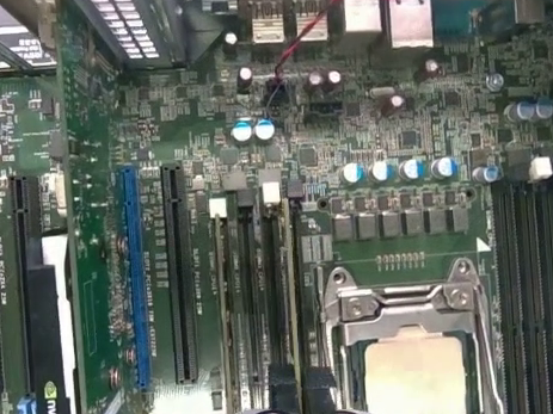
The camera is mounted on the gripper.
Measured point to point, the CPU socket at pixel (413, 368) and pixel (11, 191) are 18.2 centimetres apart.
The vector from pixel (432, 84) to pixel (452, 263) has a length of 8.0 centimetres.
The Euclidean distance from pixel (447, 329) to pixel (11, 334) measures 18.4 centimetres.
Seen from the camera, the CPU socket at pixel (413, 368) lies at a depth of 20.2 centimetres.
Looking through the camera, pixel (11, 334) is about 19.4 centimetres away.
From the viewpoint of this photo, pixel (392, 180) is 20.9 centimetres away.
